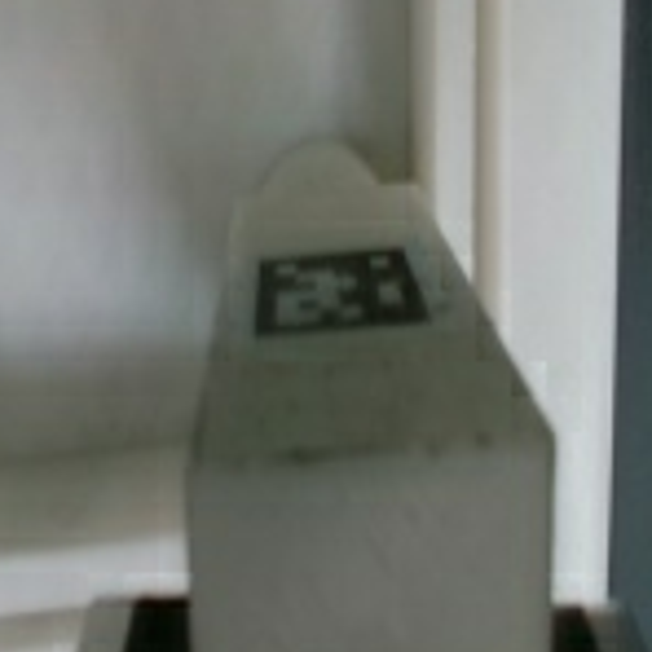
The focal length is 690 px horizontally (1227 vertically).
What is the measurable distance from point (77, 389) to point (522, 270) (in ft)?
0.29

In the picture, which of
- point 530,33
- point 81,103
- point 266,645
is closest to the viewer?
point 266,645

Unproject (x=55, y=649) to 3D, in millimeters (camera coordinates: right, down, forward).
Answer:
(-49, 33, 127)

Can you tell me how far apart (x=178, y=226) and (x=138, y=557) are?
37 millimetres

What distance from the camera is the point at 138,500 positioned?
131 mm

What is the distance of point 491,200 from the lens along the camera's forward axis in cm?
11.7

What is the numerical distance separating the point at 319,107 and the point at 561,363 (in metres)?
0.05

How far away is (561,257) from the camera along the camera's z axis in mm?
119

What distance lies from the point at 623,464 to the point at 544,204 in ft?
0.19

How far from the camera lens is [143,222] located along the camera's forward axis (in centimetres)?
13.7

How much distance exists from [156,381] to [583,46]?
88mm

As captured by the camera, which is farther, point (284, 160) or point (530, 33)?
point (284, 160)

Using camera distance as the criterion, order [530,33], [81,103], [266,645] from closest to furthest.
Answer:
1. [266,645]
2. [530,33]
3. [81,103]

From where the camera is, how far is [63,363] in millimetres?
141

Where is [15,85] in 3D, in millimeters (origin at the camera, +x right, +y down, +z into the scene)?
(-59, -26, 131)

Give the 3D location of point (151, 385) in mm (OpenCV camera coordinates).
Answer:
(-36, 7, 143)

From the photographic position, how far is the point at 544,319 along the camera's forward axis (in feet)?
0.40

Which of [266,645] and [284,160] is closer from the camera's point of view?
[266,645]

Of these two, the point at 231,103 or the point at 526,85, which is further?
the point at 231,103

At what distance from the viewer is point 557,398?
123 mm

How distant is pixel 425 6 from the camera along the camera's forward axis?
119mm

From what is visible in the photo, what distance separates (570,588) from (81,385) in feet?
0.32

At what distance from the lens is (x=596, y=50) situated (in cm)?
11.3
